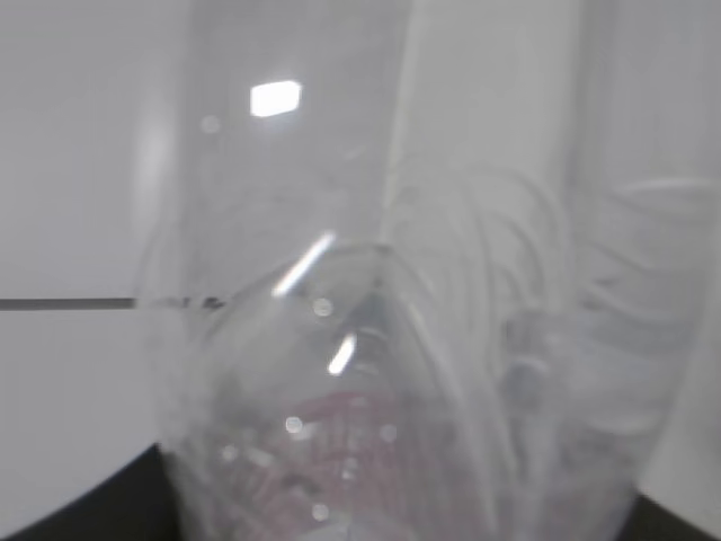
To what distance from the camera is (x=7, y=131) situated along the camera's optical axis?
1.206 ft

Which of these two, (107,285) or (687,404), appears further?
(107,285)

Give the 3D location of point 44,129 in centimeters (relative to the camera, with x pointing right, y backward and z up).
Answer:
(-20.9, -37.0, 8.1)

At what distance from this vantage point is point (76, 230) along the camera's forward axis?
1.245ft

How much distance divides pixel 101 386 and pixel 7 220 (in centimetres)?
12.9

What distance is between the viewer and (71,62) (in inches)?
14.45

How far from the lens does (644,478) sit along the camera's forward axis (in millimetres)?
278

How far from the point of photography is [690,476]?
249mm

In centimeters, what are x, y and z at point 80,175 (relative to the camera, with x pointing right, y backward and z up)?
(-18.8, -37.6, 5.2)

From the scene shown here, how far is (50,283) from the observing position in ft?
1.256

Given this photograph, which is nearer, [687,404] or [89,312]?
[687,404]

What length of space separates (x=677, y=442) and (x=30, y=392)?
394mm

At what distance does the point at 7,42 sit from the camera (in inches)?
14.23

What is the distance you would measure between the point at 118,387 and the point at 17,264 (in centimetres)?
10.8

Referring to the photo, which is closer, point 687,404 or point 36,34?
point 687,404

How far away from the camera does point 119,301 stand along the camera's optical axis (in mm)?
387

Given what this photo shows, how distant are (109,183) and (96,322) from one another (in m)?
0.098

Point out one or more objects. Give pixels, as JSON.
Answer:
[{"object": "blurred clear wall", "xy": [383, 338]}]
